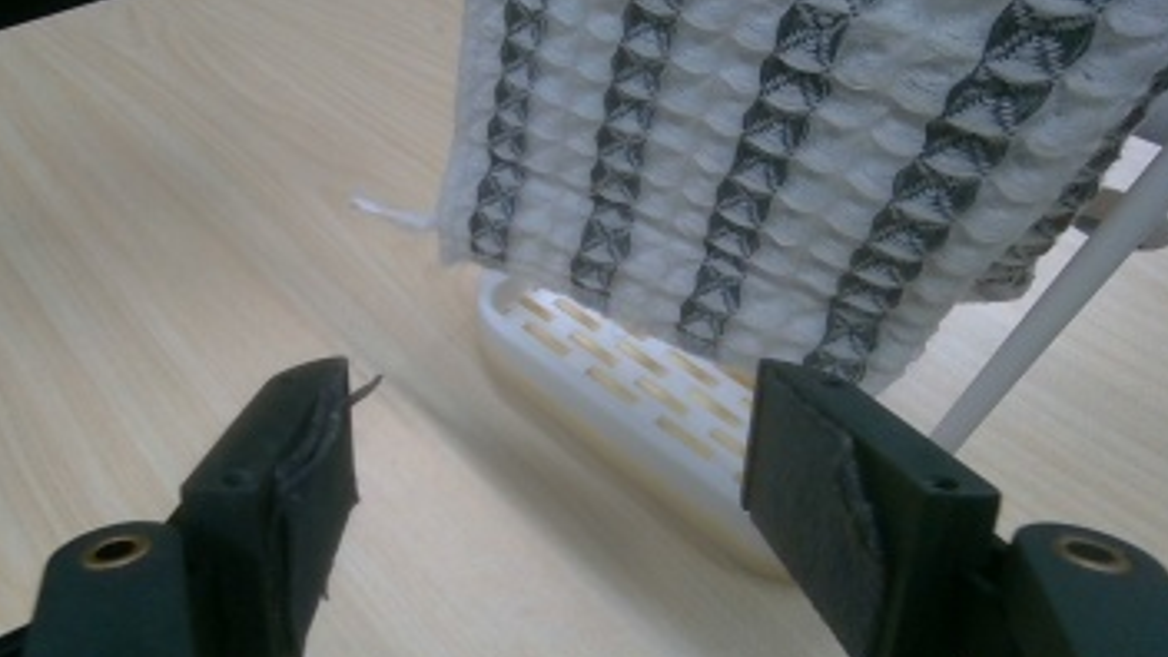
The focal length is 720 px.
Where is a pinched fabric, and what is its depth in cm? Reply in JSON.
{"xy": [784, 150], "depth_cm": 15.5}
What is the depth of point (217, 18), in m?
0.47
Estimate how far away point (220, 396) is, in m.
0.27
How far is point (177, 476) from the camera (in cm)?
25.0
